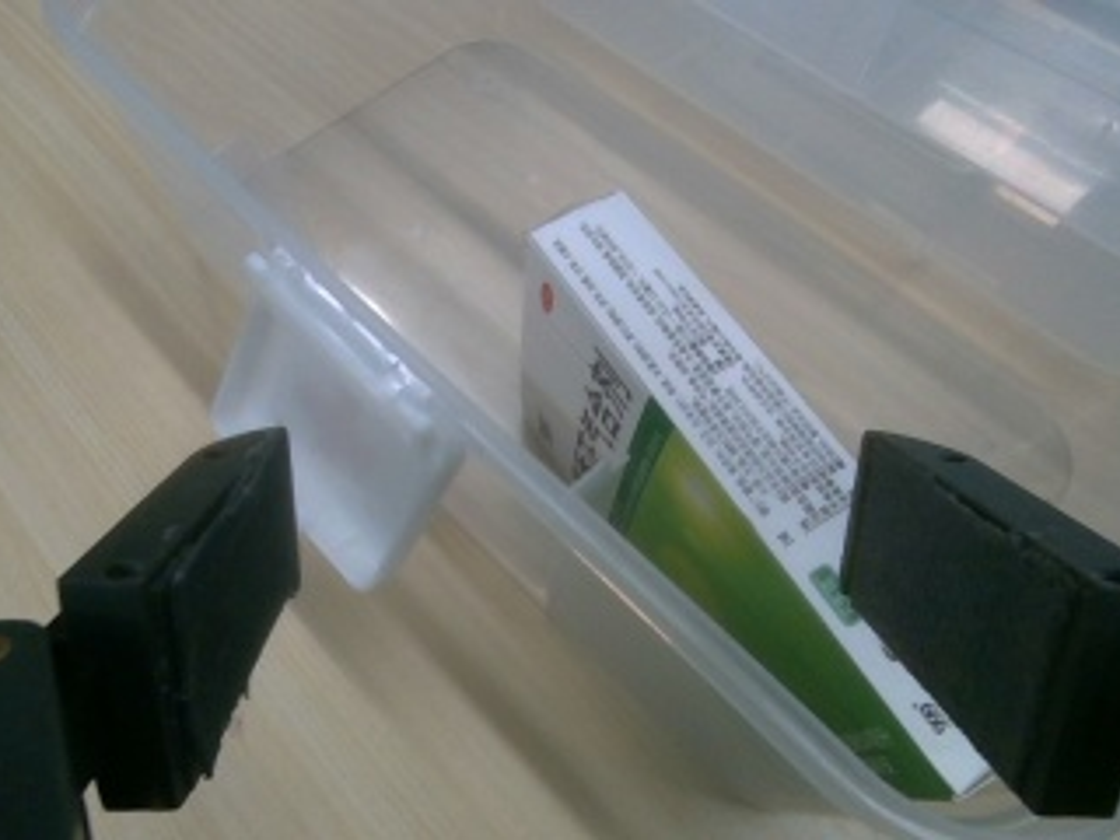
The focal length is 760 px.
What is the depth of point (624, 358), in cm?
16.4
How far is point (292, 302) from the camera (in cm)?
17.1
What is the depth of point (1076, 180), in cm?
32.0
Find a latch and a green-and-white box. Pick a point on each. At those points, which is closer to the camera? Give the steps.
Latch: pixel (344, 435), depth ≈ 18.1 cm
Green-and-white box: pixel (705, 509), depth ≈ 15.9 cm
Compare the depths: 15.9 < 18.1
Answer: green-and-white box
